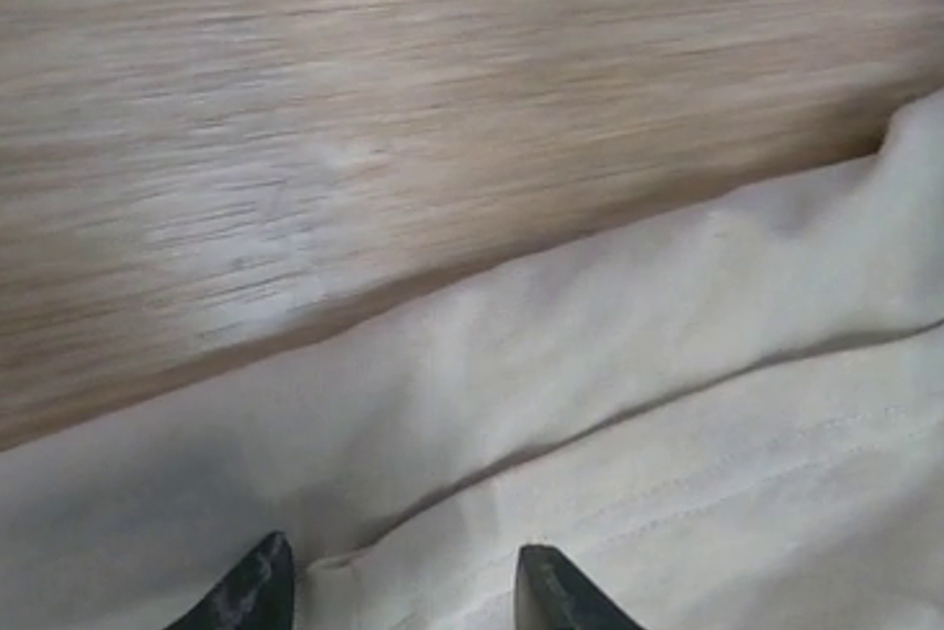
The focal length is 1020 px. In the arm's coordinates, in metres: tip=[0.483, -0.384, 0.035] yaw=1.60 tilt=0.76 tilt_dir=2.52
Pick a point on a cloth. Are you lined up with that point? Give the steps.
Cloth: at (772, 401)
Where the gripper would land if it went straight down: (389, 549)
Error right in the picture ~ 0.079 m
Error up in the picture ~ 0.014 m
Picture right, in the arm's axes = (cos(yaw), sin(yaw)) = (cos(1.60), sin(1.60)) = (-0.029, 1.000)
Picture up, in the arm's axes = (-sin(yaw), cos(yaw)) = (-1.000, -0.029)
Move = error right * picture right + error up * picture up = 0.079 * (-0.029, 1.000) + 0.014 * (-1.000, -0.029) = (-0.016, 0.079) m
Target = tip + move = (0.483, -0.384) + (-0.016, 0.079) = (0.467, -0.305) m
Length of the move = sqrt((-0.016)**2 + 0.079**2) = 0.081 m
Lined up (within 0.02 m)? 0.081 >= 0.02, so no
